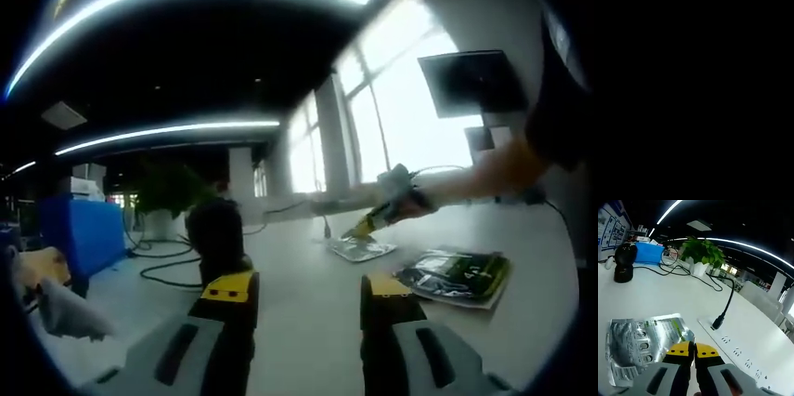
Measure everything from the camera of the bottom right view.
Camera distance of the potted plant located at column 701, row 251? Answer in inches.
21.4 inches

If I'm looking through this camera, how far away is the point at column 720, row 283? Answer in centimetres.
75.2 centimetres

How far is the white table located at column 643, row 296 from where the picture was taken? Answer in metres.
0.206 metres

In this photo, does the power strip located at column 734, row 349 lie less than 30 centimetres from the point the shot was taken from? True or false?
true

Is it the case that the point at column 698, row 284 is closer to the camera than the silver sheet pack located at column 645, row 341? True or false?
false

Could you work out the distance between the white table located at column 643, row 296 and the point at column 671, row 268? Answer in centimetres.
45.8 centimetres

